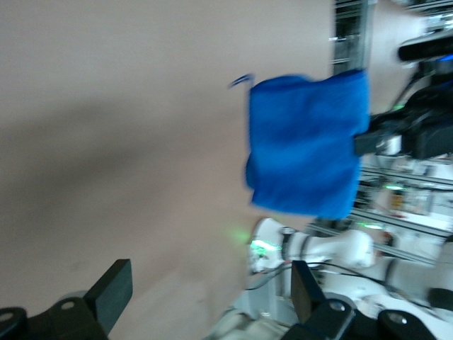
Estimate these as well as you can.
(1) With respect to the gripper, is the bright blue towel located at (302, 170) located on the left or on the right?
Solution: Right.
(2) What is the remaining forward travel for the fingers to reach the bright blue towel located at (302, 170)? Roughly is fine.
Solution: 0.16 meters.
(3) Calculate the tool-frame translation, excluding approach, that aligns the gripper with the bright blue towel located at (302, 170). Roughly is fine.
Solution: Right: 0.10 meters / up: 0.05 meters.
